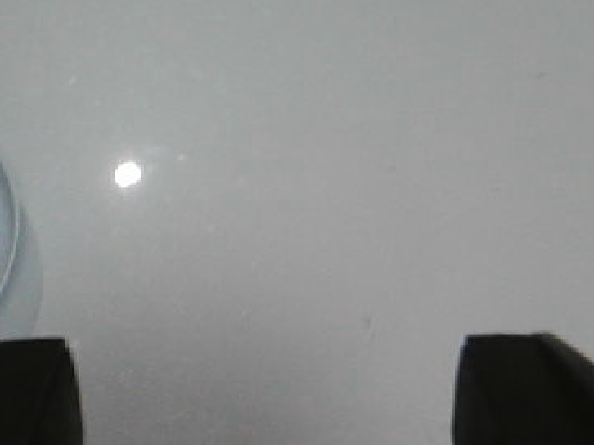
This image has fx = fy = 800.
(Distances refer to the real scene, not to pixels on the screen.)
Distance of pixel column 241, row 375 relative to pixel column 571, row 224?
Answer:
18.6 cm.
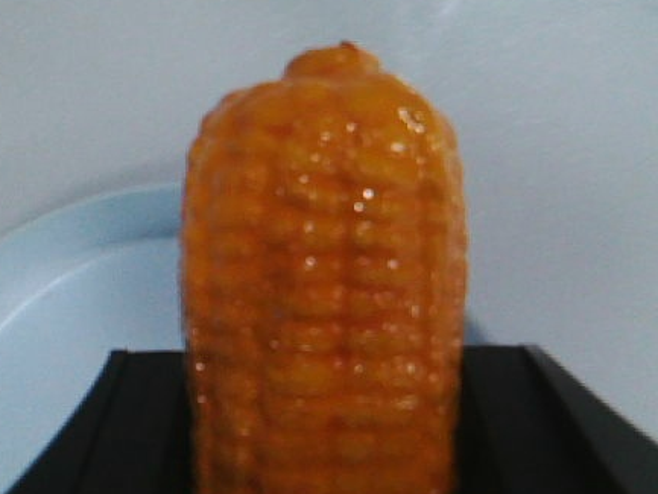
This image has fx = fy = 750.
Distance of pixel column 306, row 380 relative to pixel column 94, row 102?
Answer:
15.2 cm.
